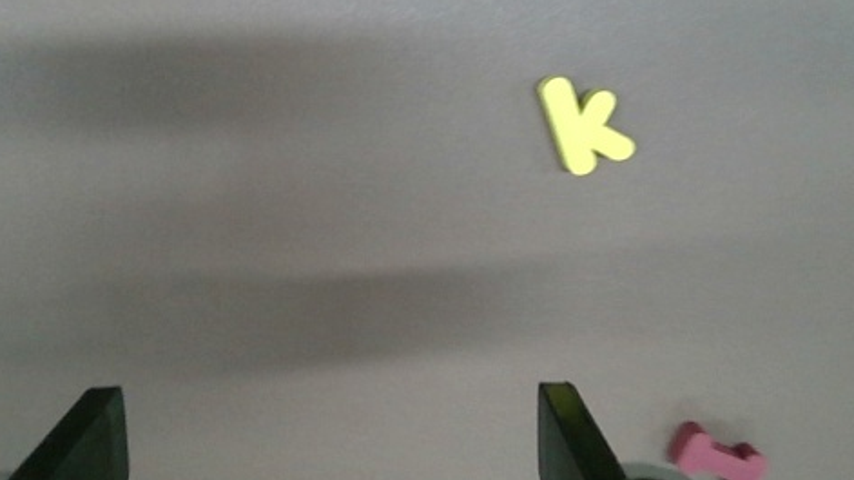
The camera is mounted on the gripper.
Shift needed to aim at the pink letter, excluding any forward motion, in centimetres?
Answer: right: 13.3 cm, down: 6.4 cm
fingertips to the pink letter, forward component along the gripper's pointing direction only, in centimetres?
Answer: approximately 7.8 cm
